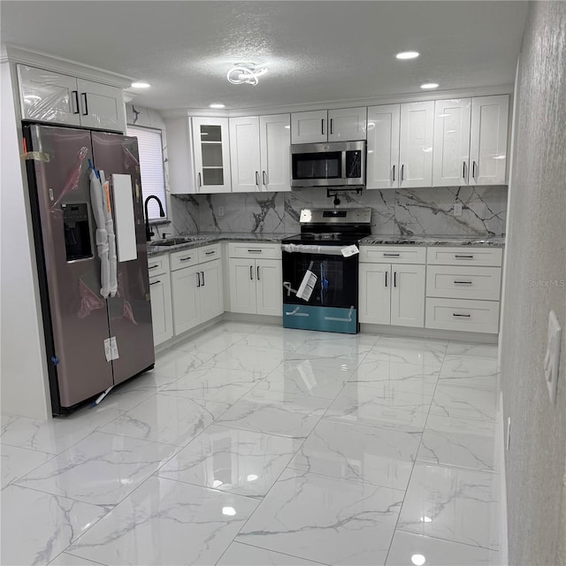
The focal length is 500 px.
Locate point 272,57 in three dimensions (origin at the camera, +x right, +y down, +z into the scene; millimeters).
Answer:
(-65, -1445, 3189)

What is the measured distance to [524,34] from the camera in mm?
2547

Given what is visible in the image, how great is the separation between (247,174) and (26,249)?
9.11 ft

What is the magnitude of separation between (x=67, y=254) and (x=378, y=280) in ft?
9.09

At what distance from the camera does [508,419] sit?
79.4 inches

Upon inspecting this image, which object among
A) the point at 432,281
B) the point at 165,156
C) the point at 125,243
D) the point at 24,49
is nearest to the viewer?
the point at 24,49

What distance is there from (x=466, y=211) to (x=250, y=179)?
2.22m

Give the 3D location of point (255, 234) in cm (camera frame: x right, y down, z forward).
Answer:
(-31, -53, 550)

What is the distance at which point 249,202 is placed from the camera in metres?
5.68

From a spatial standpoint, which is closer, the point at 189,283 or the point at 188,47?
the point at 188,47

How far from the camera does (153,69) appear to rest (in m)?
3.41

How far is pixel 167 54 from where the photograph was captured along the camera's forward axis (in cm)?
307

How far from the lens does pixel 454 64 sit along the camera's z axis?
3482 mm

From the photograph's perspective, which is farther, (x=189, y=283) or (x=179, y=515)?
(x=189, y=283)

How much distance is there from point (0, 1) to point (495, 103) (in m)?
3.76

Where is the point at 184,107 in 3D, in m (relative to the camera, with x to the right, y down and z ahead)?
(-1.00, -1.77, 5.02)

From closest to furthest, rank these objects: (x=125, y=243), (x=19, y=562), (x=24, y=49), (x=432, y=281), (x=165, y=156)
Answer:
(x=19, y=562), (x=24, y=49), (x=125, y=243), (x=432, y=281), (x=165, y=156)

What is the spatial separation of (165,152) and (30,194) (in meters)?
2.56

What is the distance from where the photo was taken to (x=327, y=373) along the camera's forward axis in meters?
3.85

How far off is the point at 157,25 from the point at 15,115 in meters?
0.99

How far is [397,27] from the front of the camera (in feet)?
8.78

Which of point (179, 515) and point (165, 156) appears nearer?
point (179, 515)

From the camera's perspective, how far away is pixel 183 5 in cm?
229
